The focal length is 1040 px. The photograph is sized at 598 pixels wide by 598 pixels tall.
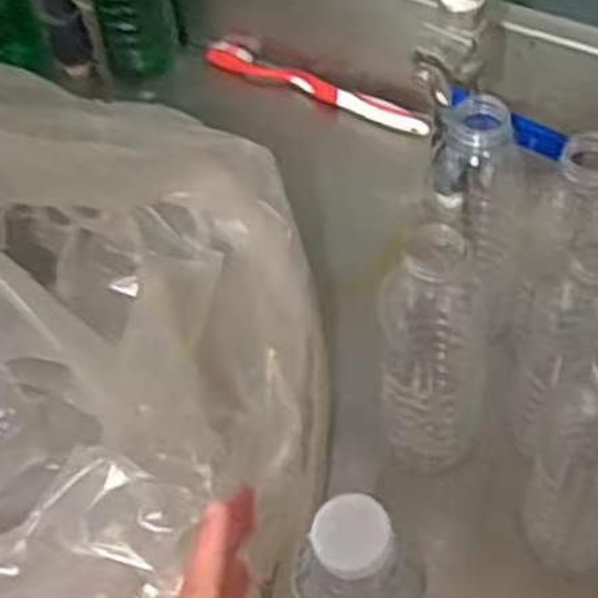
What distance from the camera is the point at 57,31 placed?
78.6cm

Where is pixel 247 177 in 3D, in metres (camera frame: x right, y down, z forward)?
(-0.031, -0.076, 0.658)

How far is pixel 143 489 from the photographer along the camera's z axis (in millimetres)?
484

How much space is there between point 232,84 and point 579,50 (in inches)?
11.34

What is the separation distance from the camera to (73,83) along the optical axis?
0.839 meters

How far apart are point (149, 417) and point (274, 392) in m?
0.094

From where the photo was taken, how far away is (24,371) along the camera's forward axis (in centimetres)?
63.2

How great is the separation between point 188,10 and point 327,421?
37.3 centimetres

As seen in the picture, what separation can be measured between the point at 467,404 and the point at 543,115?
0.215 meters

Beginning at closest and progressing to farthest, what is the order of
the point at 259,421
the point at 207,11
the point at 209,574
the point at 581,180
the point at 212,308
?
1. the point at 209,574
2. the point at 581,180
3. the point at 259,421
4. the point at 212,308
5. the point at 207,11

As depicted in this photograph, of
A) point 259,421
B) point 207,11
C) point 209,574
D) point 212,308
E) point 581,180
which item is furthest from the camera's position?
point 207,11

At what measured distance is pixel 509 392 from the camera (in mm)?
588

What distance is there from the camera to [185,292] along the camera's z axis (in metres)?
0.635

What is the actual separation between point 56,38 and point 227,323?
0.299 meters

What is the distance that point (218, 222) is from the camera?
2.205ft

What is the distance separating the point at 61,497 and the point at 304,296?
202 millimetres

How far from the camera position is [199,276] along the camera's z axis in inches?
25.21

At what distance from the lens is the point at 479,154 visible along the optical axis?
0.529 meters

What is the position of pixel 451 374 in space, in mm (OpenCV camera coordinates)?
(85, 42, 575)

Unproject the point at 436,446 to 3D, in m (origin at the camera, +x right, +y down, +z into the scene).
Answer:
(0.078, 0.083, 0.580)

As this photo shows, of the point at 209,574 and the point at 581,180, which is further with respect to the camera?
the point at 581,180

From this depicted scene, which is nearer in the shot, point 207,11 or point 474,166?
point 474,166

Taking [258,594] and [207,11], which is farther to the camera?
[207,11]
